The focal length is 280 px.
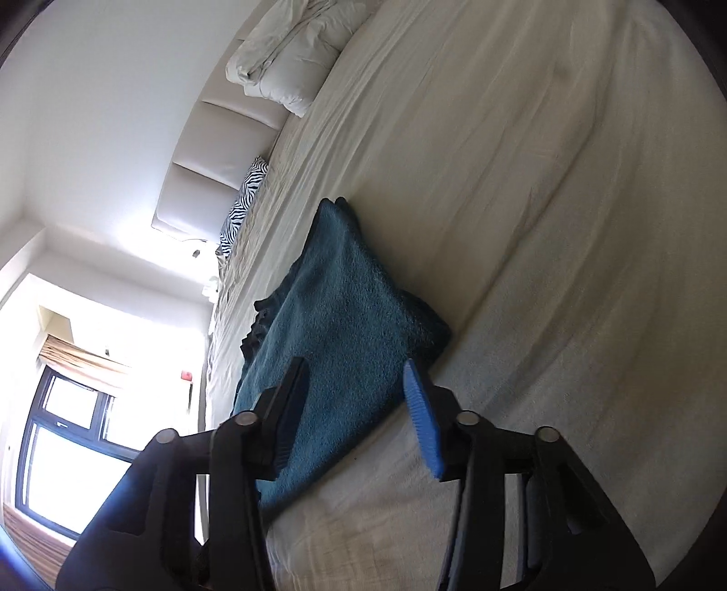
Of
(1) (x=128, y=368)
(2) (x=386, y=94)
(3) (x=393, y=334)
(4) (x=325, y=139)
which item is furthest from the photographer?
(1) (x=128, y=368)

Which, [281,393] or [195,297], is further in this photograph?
[195,297]

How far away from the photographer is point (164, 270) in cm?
189.8

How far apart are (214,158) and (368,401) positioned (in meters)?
1.719

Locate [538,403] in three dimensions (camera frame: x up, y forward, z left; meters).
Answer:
(-0.040, 0.080, -0.066)

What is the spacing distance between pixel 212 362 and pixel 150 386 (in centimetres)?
202.8

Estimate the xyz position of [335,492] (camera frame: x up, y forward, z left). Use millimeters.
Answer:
(-138, 156, 15)

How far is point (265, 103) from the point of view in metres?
1.258

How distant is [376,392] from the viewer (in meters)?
0.147

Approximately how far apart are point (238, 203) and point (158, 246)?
980 millimetres

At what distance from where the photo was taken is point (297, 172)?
55.3 centimetres

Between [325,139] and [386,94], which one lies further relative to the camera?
[325,139]

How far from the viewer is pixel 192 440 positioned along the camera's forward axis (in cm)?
6.2

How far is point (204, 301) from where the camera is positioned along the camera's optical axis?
2.207 m

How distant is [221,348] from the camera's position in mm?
750

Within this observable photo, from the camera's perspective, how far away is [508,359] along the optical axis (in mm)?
97

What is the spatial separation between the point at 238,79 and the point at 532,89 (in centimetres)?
128.9
